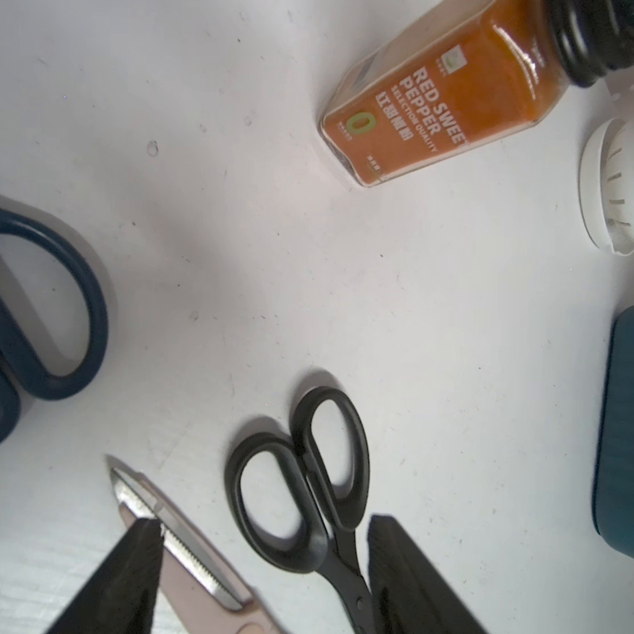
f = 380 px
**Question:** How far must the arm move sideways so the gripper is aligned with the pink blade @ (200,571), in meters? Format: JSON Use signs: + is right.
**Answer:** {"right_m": -0.026}

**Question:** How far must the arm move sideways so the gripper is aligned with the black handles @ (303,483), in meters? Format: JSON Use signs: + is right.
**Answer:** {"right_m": 0.016}

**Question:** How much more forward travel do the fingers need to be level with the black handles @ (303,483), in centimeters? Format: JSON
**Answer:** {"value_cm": 5.6}

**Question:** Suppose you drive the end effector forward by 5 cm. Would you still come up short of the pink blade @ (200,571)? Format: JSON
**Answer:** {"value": false}

